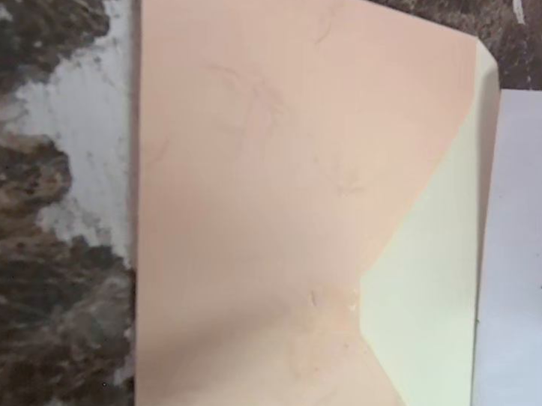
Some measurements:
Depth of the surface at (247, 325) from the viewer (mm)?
130 mm
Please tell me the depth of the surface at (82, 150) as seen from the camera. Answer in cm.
10.8 cm
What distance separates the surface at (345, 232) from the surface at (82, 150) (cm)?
7.3 cm
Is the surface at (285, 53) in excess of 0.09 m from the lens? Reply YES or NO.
YES
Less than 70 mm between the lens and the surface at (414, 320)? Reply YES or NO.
NO
